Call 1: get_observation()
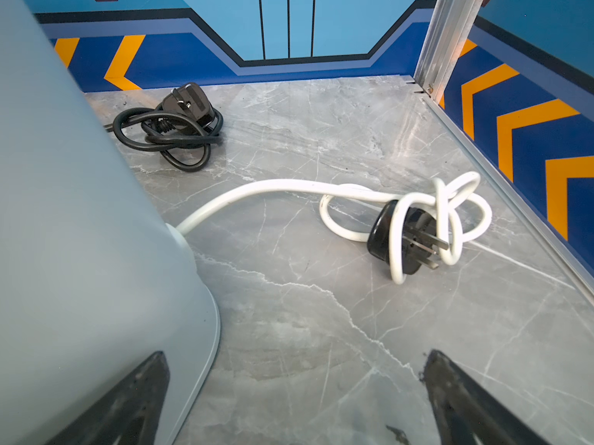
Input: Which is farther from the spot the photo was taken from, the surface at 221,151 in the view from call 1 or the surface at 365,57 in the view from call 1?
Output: surface at 365,57 in the view from call 1
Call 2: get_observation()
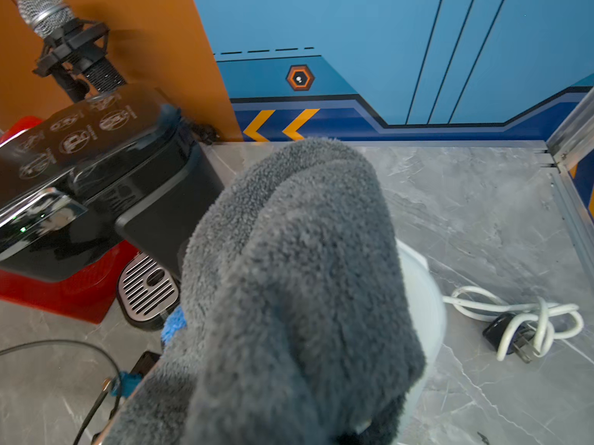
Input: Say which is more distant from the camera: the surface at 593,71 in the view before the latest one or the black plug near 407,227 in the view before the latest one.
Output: surface at 593,71 in the view before the latest one
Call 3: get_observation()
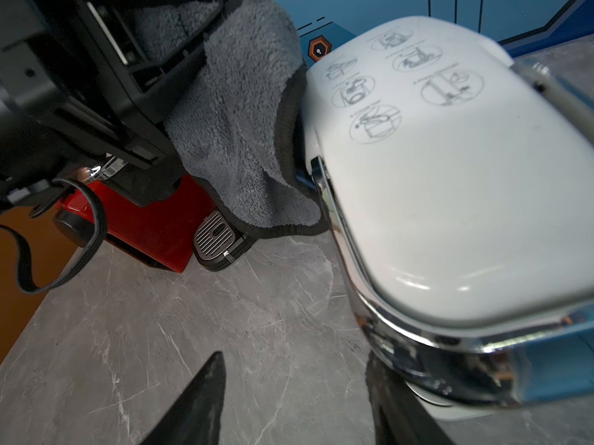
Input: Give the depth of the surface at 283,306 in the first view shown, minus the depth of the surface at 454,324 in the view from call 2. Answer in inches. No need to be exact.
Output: -6
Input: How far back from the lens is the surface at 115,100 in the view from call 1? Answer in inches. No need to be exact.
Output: 14
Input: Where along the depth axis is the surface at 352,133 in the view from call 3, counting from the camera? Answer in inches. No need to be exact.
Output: 4
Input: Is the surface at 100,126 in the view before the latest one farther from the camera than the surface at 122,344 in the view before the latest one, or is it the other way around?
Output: surface at 122,344 in the view before the latest one
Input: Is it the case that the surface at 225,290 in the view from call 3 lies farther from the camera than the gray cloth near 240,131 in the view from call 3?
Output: yes
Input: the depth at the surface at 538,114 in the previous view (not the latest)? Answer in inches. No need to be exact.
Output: 17
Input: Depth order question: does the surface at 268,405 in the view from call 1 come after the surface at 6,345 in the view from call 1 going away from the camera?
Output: yes
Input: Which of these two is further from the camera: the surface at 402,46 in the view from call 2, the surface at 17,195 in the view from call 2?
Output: surface at 402,46 in the view from call 2
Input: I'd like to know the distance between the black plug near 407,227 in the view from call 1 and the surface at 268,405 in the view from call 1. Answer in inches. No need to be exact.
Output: 5
